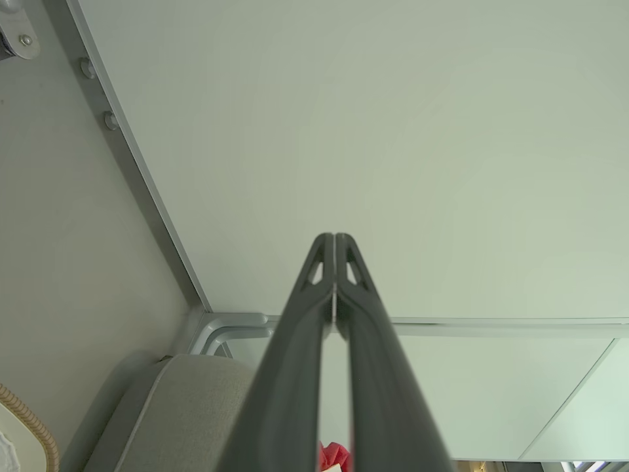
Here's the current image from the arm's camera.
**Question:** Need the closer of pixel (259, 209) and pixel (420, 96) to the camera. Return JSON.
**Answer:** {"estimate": "pixel (420, 96)"}

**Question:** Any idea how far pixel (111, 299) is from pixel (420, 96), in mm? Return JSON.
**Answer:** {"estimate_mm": 714}

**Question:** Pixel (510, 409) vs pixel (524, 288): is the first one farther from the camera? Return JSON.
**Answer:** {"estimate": true}

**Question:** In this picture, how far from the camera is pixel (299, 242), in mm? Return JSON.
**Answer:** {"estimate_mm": 737}

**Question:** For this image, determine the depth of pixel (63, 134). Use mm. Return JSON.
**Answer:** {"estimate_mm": 553}

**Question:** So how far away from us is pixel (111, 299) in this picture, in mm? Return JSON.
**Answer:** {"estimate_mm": 666}

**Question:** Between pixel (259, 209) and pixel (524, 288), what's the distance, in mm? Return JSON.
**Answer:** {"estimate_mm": 646}

